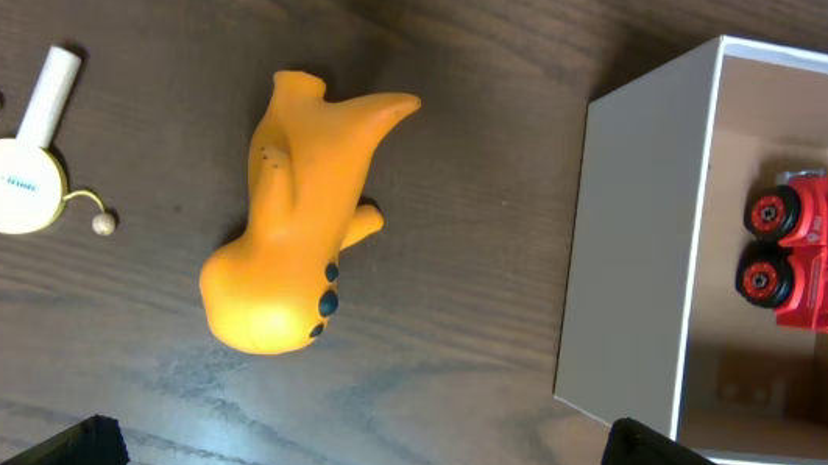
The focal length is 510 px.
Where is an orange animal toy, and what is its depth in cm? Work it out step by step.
Position in the image: (270, 273)
Endpoints: (252, 353), (346, 101)
Span in the image = sqrt((346 - 252)**2 + (353 - 101)**2) = 269 px
True span ~ 12.9 cm
Depth = focal length * true span / span in the image = 510 * 12.9 / 269 = 24.5 cm
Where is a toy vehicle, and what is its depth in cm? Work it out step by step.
Position in the image: (794, 272)
Endpoints: (793, 173), (793, 326)
Span in the image = 326 - 173 = 153 px
True span ~ 9.3 cm
Depth = focal length * true span / span in the image = 510 * 9.3 / 153 = 31.0 cm
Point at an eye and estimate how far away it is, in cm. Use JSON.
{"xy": [329, 298], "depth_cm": 24.2}
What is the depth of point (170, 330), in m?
0.288
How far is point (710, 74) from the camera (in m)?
0.220
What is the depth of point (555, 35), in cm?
31.5
